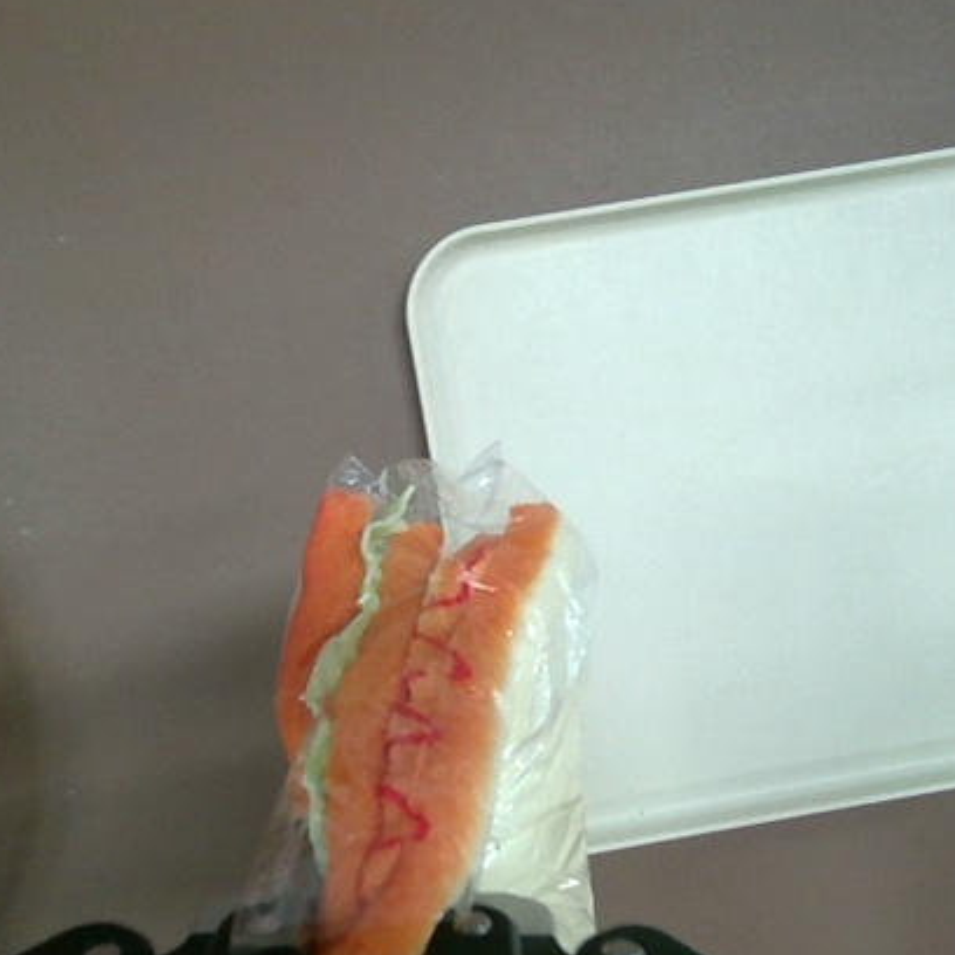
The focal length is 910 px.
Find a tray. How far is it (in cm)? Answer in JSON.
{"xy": [864, 422], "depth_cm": 38.3}
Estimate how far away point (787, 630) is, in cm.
39.2
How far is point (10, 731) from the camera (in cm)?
38.9
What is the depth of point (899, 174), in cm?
37.2
